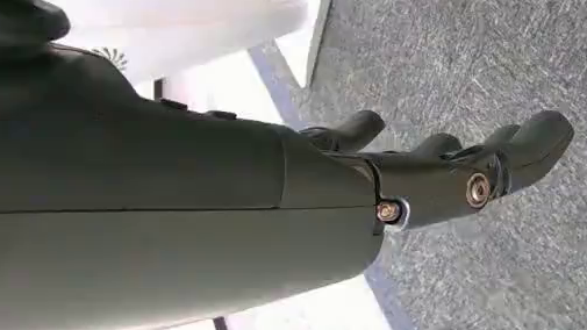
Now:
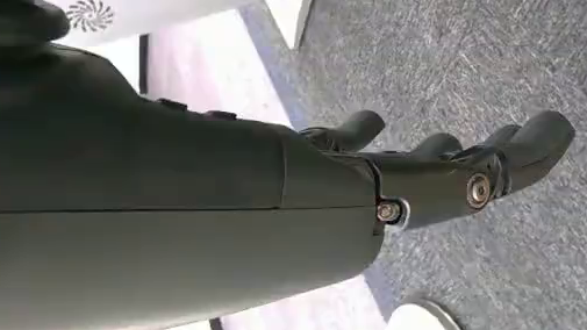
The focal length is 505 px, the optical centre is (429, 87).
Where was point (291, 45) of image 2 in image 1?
[302, 84]
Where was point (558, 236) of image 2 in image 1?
[585, 259]
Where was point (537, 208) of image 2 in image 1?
[561, 231]
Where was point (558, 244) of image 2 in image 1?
[586, 267]
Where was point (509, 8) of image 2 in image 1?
[518, 28]
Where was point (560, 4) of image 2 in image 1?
[569, 19]
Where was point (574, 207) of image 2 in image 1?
out of view
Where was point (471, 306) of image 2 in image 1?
out of view
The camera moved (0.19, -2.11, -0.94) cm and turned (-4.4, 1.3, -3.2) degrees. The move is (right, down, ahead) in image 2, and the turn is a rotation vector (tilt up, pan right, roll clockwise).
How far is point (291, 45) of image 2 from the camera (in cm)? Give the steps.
Same point in image 1: (302, 84)
Lens distortion: small
Without the rotation = (302, 84) rotated by (4.4, -1.3, 3.2) degrees = (291, 38)
Shift in y = 38 - 45 = -7 px, too small to triangulate
Depth by eye ~ 149.6 cm
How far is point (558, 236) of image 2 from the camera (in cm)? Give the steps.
Same point in image 1: (585, 259)
Lens distortion: small
Without the rotation = (585, 259) rotated by (4.4, -1.3, 3.2) degrees = (561, 224)
Shift in y = 224 - 236 = -12 px
Pixels from centre = 224 - 87 = 137 px
Depth = (focal length * move down - pixels from centre * move ahead) / shift = (505 * (-2.11) - 137 * (-0.94)) / (-12) = (-1065.55 - (-128.78)) / (-12) = -936.77 / (-12) = 78.1 cm
